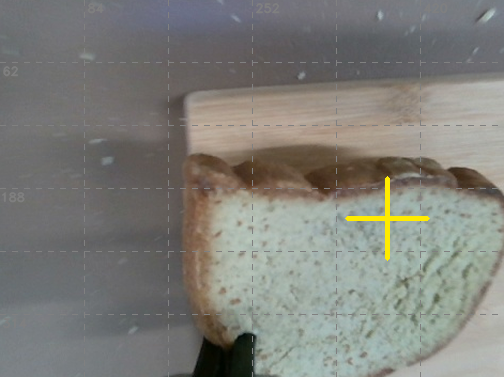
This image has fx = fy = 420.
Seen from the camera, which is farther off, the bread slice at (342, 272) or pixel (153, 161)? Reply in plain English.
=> Given the bread slice at (342, 272) and pixel (153, 161), the farther one from the lens is pixel (153, 161).
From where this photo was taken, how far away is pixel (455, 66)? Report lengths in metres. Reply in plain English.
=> Pixel (455, 66) appears at a camera distance of 0.199 metres.
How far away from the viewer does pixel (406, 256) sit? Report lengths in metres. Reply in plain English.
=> From the viewpoint of this photo, pixel (406, 256) is 0.149 metres away.
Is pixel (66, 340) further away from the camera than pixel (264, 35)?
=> Yes
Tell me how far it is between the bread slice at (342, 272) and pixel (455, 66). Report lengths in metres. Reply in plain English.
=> Between the bread slice at (342, 272) and pixel (455, 66), the distance is 0.123 metres.
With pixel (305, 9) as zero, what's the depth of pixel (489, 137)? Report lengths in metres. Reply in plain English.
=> The distance from the camera to pixel (489, 137) minus the distance to pixel (305, 9) comes out to 0.030 metres.
